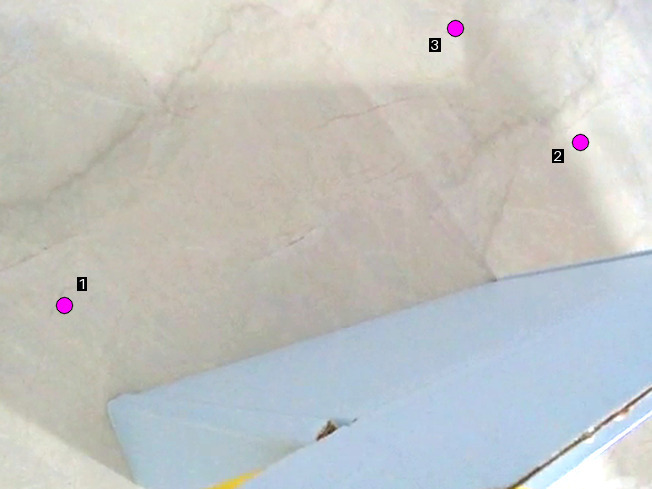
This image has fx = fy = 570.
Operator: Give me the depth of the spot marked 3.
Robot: 328 mm from the camera.
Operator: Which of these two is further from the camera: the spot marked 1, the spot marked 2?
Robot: My answer is the spot marked 2.
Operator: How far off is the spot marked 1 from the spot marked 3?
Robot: They're about 255 mm apart.
